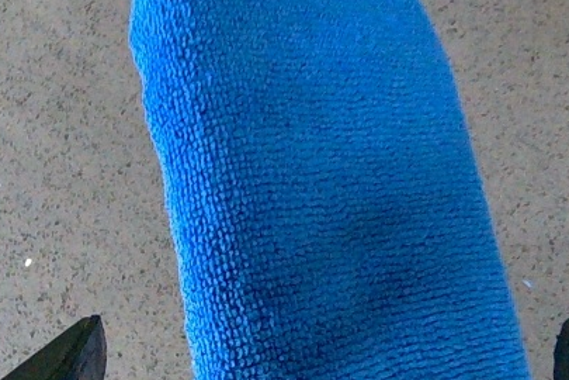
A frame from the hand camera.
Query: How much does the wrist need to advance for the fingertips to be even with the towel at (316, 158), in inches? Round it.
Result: 2
